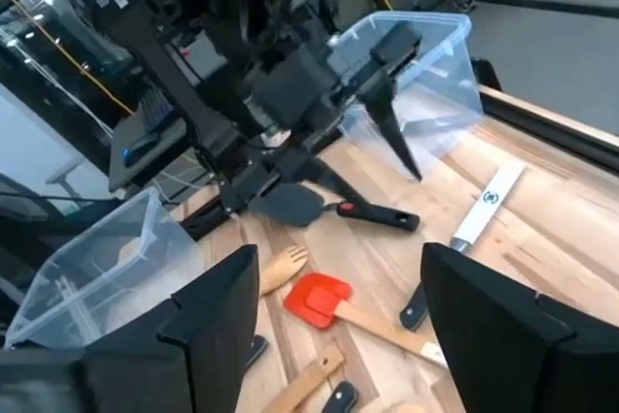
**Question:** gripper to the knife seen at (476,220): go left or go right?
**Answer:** right

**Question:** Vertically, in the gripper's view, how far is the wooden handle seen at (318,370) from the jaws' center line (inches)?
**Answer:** 10.9 inches down

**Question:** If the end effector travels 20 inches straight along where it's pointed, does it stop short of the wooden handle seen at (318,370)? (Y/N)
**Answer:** N

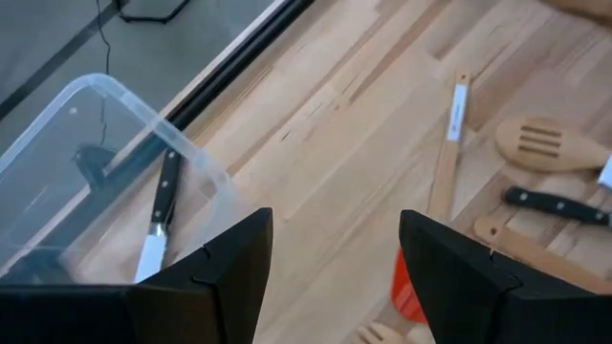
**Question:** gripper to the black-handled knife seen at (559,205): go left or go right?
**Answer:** right

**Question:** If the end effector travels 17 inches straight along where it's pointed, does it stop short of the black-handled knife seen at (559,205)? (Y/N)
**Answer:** N

